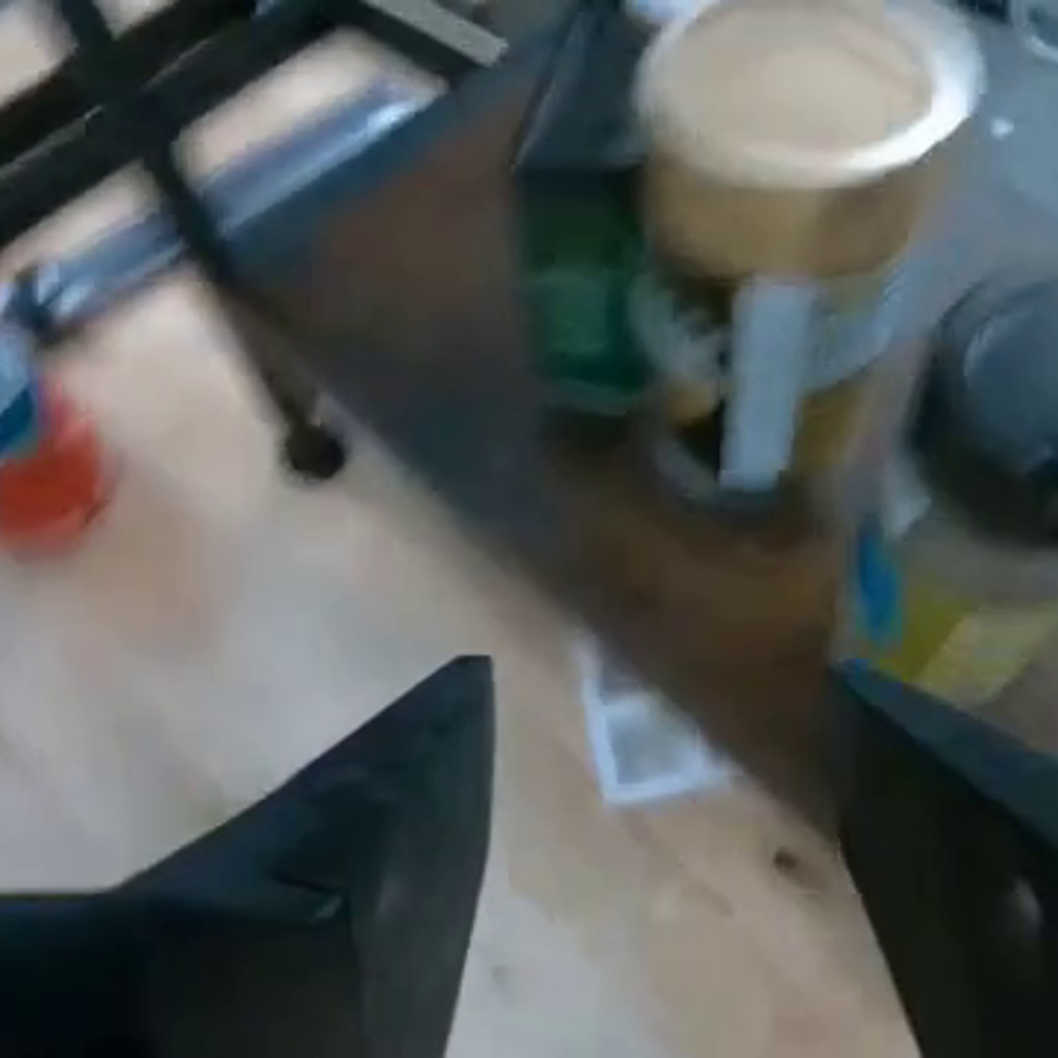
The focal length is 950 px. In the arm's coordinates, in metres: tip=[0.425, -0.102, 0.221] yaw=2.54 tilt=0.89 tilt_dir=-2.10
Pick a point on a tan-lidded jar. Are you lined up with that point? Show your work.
Tan-lidded jar: pixel (806, 98)
Where the gripper would land if it went straight down: (670, 949)
Error right in the picture ≈ 0.031 m
Error up in the picture ≈ 0.115 m
Picture right, in the arm's axes = (cos(yaw), sin(yaw)) = (cos(2.54), sin(2.54)) = (-0.824, 0.566)
Picture up, in the arm's axes = (-sin(yaw), cos(yaw)) = (-0.566, -0.824)
Move = error right × picture right + error up × picture up = 0.031 × (-0.824, 0.566) + 0.115 × (-0.566, -0.824) = (-0.091, -0.077) m
New position = tip + move = (0.425, -0.102) + (-0.091, -0.077) = (0.334, -0.179) m
Distance to move = √((-0.091)² + (-0.077)²) = 0.119 m
Lined up (within 0.02 m)? 0.119 ≥ 0.02, so no
